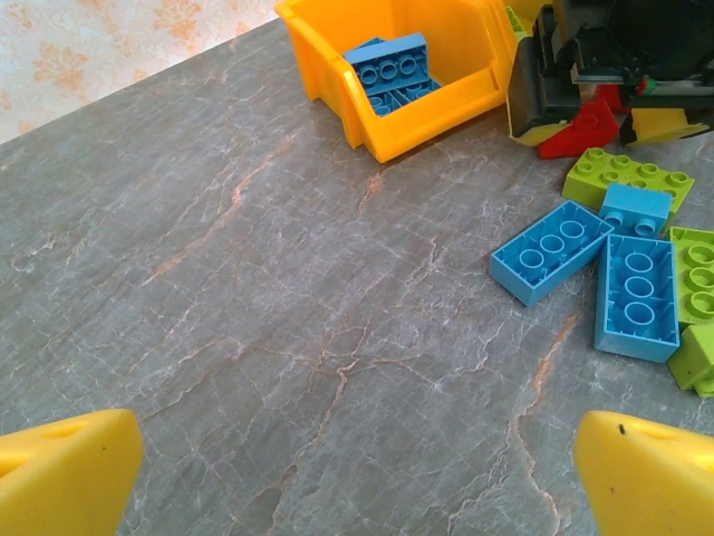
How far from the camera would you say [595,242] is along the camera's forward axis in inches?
9.46

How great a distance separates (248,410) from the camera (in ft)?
0.804

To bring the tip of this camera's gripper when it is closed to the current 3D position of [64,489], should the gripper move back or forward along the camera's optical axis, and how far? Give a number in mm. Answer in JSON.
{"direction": "back", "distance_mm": 23}

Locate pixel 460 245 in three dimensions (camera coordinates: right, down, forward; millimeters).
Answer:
(71, -16, 286)

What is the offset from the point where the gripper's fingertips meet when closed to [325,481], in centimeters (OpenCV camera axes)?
(-1.4, 7.0, 12.2)

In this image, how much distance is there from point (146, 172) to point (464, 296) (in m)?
0.309

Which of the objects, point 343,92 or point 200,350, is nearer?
point 200,350

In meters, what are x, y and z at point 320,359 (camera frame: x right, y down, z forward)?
(-0.018, 0.052, 0.256)

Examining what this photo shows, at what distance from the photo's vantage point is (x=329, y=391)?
24.3 centimetres

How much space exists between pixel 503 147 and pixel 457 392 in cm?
19.7

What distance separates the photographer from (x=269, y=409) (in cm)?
24.3

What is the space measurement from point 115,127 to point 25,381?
285 mm

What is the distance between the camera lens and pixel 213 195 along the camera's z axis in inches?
14.28

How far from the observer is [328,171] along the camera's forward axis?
0.354 meters

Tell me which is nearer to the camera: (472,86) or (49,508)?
(49,508)

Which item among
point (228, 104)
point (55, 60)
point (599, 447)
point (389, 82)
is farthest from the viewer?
point (55, 60)

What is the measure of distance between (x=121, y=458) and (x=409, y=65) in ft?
1.137

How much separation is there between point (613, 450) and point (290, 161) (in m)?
0.331

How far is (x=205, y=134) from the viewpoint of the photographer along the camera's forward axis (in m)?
0.420

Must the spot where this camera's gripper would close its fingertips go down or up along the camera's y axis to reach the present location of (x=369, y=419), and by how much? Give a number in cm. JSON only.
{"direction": "down", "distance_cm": 4.4}

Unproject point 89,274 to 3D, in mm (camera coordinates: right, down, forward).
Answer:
(-201, 4, 335)

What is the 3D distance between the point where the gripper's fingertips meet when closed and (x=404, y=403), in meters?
0.145

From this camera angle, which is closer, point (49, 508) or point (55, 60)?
point (49, 508)

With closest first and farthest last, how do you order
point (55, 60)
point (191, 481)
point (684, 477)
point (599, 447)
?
point (684, 477) → point (599, 447) → point (191, 481) → point (55, 60)

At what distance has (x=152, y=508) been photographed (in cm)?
22.2

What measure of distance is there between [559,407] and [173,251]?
277 millimetres

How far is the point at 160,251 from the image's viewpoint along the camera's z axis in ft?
1.098
